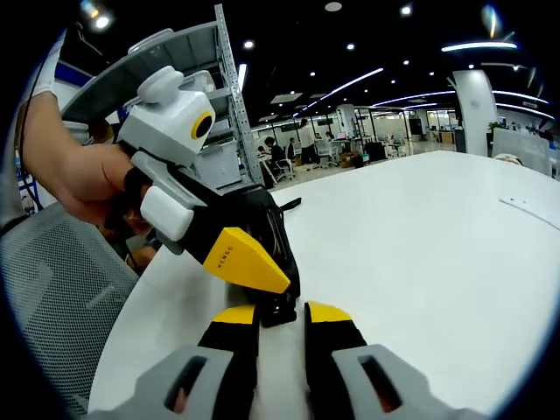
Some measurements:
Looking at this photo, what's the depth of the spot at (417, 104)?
About 4097 millimetres.
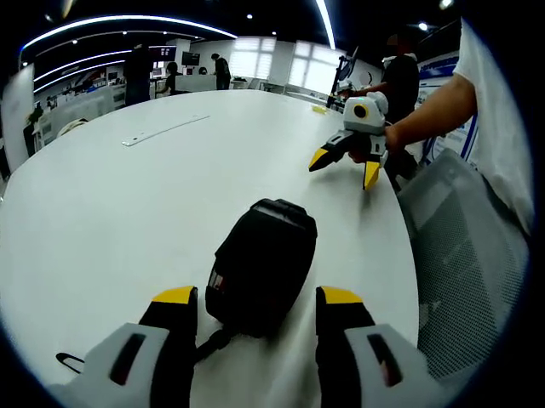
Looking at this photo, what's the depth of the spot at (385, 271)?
About 175 millimetres.
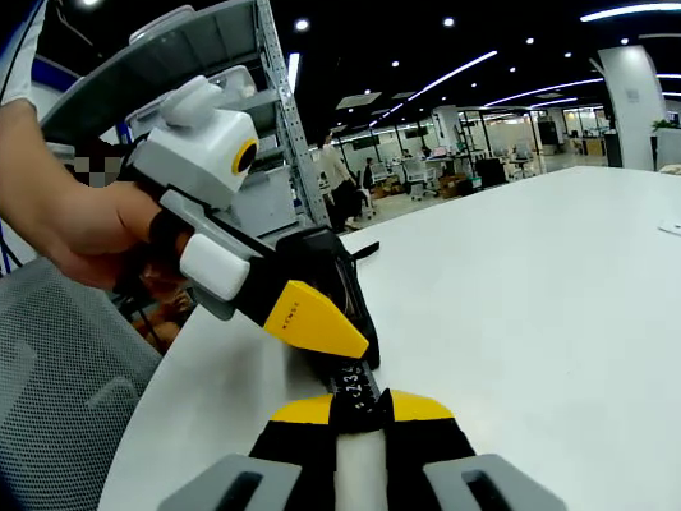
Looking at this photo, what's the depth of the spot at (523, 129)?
About 4245 millimetres.
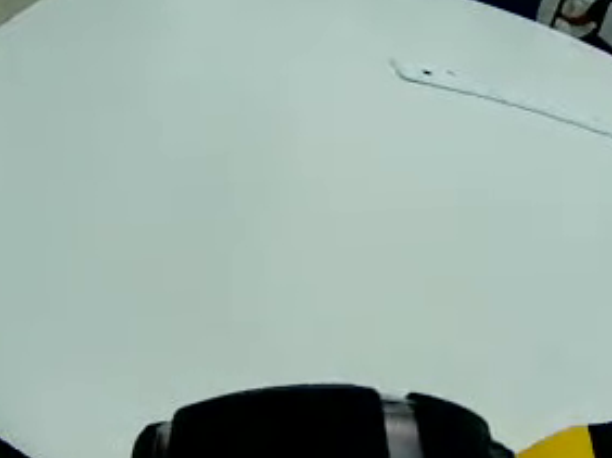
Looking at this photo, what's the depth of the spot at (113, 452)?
About 129 millimetres.
